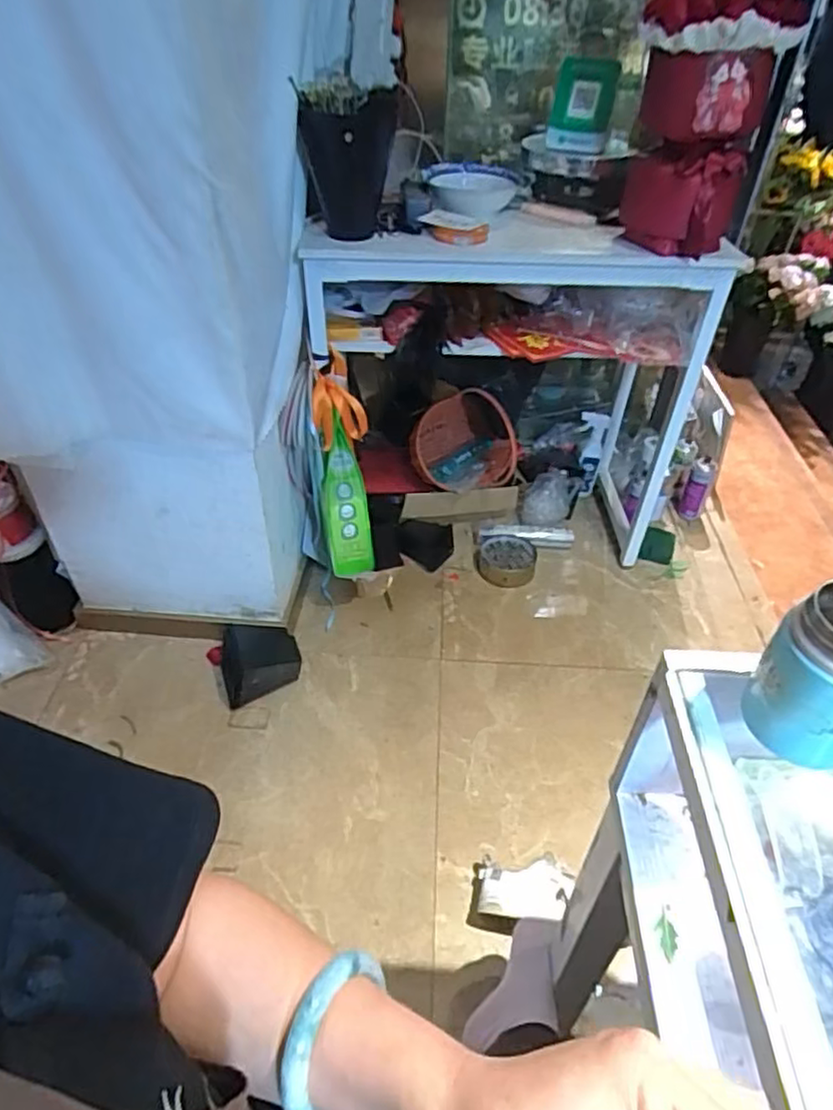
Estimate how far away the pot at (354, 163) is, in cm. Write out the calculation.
Opposite edges: (336, 87), (332, 238)
Real size ~ 26.6 cm
Size in pixels = sqrt((336 - 332)**2 + (238 - 87)**2) = 151 px
Focal length ~ 670 px
Distance from the camera = focal length * real size / size in pixels = 670 * 26.6 / 151 = 118.0 cm
